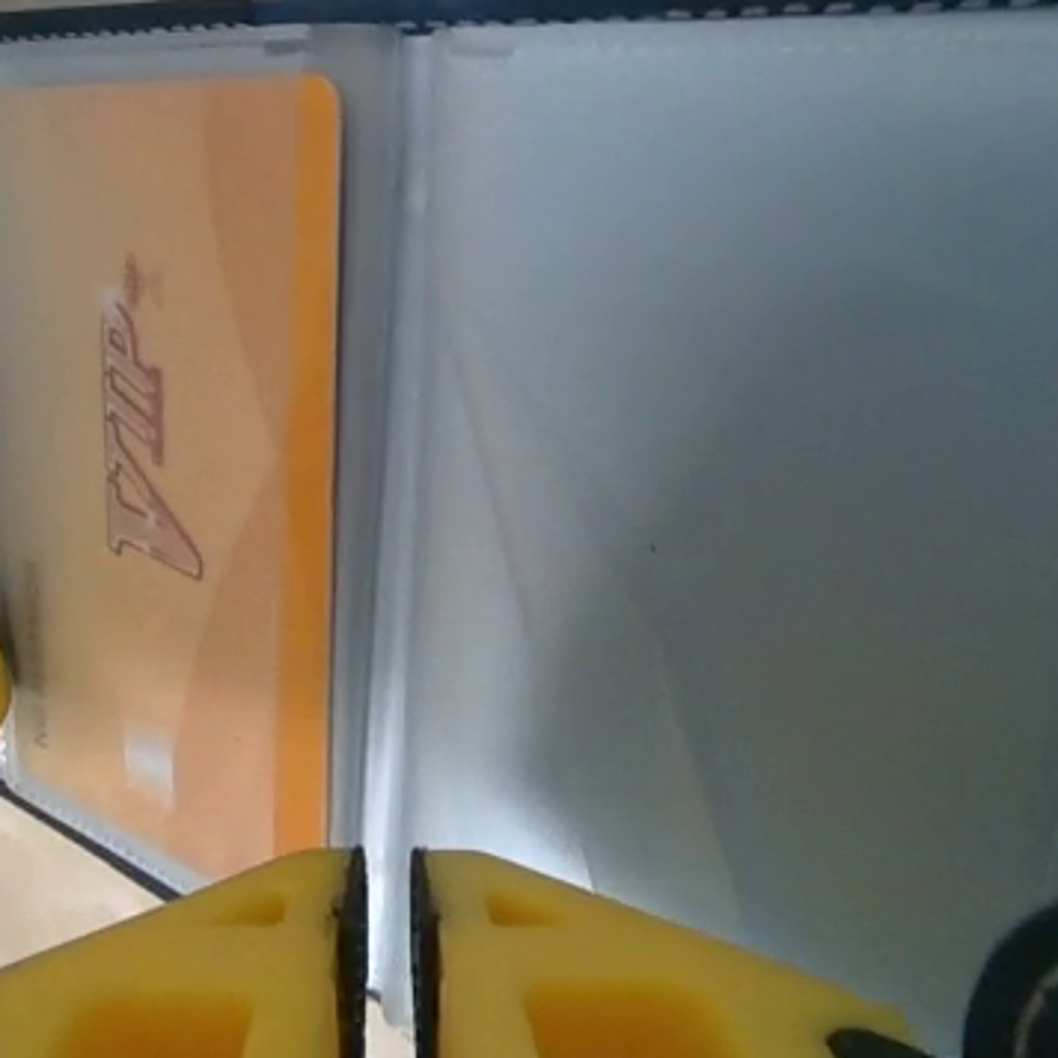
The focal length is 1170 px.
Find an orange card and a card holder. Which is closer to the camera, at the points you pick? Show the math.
Orange card: pixel (161, 212), depth: about 11.9 cm
Card holder: pixel (836, 390), depth: about 8.4 cm
Compare the depths: 8.4 < 11.9
Closer: card holder
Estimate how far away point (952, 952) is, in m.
0.084
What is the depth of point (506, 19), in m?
0.103
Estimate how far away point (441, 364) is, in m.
0.106
